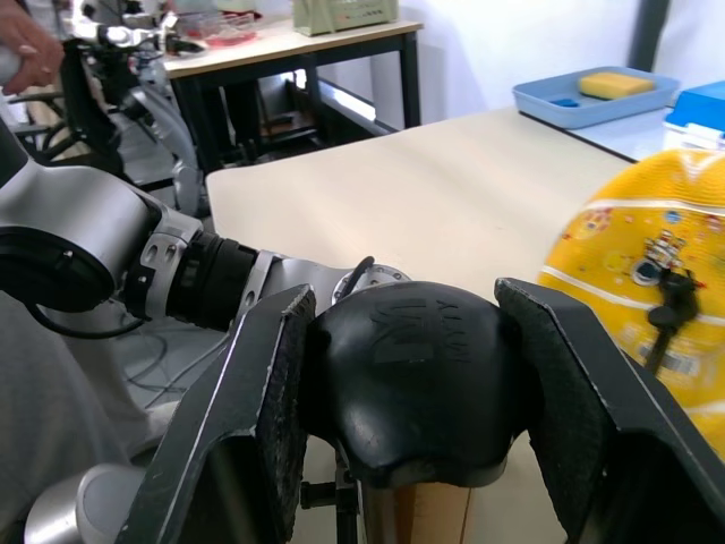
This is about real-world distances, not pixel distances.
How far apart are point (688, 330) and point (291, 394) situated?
0.237 meters

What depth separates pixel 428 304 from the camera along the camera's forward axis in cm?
8.4

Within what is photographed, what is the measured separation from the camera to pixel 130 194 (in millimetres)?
263

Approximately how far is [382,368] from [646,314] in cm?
23.3

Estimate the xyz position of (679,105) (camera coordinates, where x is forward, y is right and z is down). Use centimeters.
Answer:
(49.1, 35.3, -17.9)

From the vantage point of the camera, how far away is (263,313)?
0.080 meters

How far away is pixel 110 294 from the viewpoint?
253 millimetres

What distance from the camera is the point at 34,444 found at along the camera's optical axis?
609mm

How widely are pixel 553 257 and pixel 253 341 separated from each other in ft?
0.785

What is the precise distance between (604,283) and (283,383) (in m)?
0.241

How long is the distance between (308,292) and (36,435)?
2.350 feet

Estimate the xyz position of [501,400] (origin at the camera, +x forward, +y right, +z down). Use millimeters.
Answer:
(71, 22, 21)

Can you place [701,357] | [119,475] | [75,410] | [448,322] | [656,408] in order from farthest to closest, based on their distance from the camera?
1. [75,410]
2. [119,475]
3. [701,357]
4. [448,322]
5. [656,408]

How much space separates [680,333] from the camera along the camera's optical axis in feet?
0.751

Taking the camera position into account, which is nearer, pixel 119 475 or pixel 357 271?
pixel 357 271

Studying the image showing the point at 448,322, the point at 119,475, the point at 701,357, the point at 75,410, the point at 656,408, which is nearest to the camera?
the point at 656,408

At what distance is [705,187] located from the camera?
0.755ft

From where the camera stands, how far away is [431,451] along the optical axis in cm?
6.5

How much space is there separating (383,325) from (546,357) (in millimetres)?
28

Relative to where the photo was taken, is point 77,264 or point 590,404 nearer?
point 590,404

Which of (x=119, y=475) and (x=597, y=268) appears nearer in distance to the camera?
(x=597, y=268)

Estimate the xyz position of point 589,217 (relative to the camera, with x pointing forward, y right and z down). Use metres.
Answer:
(0.263, 0.135, -0.029)

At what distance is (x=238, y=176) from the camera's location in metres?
0.706
